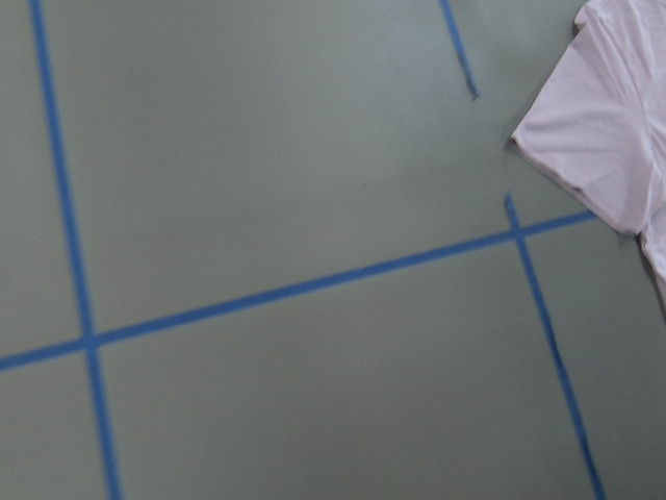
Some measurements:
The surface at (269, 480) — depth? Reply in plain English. The camera sees the surface at (269, 480) at a depth of 400 mm.
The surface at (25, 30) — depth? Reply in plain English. The camera sees the surface at (25, 30) at a depth of 432 mm.
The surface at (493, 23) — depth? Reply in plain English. The camera sees the surface at (493, 23) at a depth of 533 mm.
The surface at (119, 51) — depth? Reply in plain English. The camera sees the surface at (119, 51) at a depth of 445 mm.
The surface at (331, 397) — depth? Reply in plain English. The camera sees the surface at (331, 397) at a depth of 423 mm.
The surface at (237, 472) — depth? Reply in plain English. The camera sees the surface at (237, 472) at a depth of 397 mm.
